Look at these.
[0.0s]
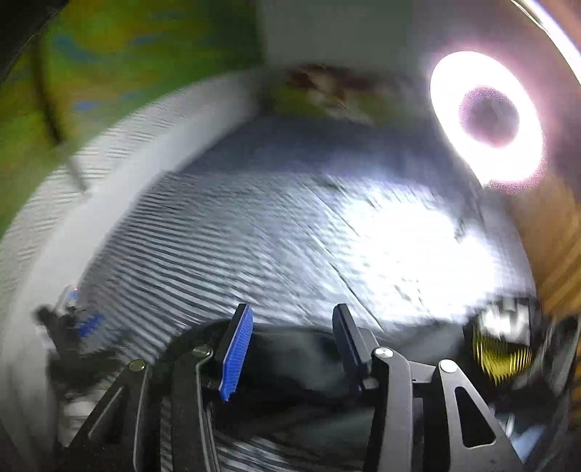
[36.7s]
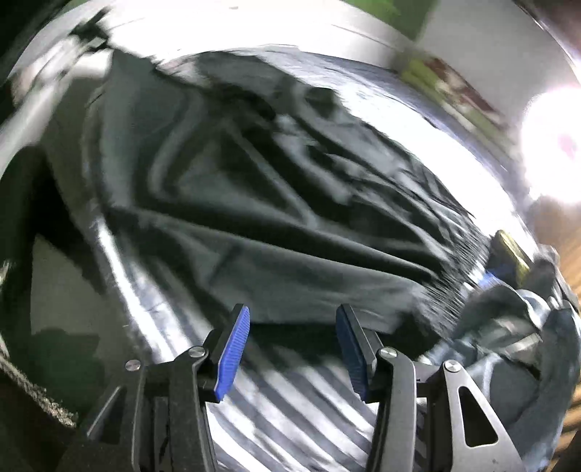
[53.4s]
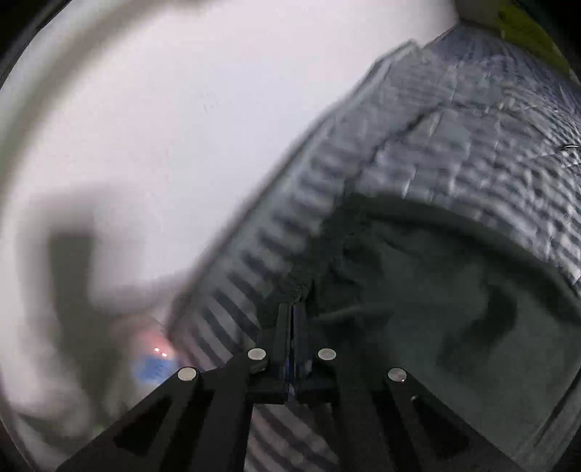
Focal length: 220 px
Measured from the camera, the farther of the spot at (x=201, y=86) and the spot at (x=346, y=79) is the spot at (x=346, y=79).
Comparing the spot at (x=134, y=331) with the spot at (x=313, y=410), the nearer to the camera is the spot at (x=313, y=410).
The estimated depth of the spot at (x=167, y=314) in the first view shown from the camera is 42.2 cm.
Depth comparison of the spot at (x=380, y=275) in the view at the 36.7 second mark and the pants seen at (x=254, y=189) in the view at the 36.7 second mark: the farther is the pants seen at (x=254, y=189) in the view at the 36.7 second mark.
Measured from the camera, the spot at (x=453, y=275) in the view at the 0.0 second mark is 39.7 cm away.
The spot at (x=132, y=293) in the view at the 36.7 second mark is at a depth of 14.6 cm.
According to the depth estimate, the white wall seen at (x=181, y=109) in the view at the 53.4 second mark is 11.5 cm from the camera.
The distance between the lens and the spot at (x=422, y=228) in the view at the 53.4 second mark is 14.0 cm.
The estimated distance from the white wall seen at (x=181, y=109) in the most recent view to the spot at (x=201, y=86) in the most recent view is 2.1 cm.
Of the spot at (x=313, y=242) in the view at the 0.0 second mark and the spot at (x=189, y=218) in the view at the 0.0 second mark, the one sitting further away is the spot at (x=189, y=218) in the view at the 0.0 second mark.
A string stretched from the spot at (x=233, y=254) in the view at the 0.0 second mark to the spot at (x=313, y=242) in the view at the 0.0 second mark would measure 18.6 cm.
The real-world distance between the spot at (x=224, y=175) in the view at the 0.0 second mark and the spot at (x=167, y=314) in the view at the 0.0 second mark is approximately 52.7 cm.
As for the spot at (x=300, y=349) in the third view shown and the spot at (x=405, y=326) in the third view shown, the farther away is the spot at (x=405, y=326) in the third view shown.
